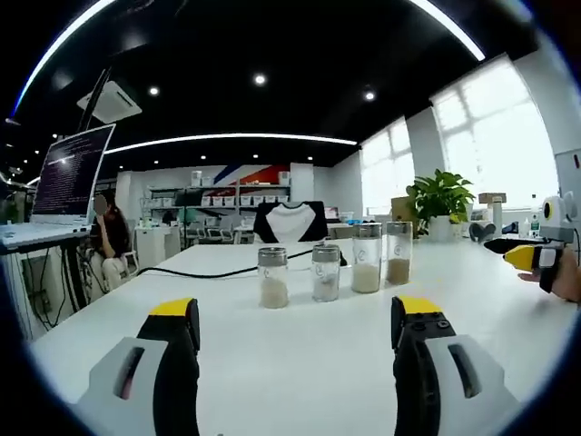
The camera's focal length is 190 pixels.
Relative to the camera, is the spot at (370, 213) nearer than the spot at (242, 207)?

yep

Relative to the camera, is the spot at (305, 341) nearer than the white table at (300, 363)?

nope

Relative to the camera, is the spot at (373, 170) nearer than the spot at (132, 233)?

nope

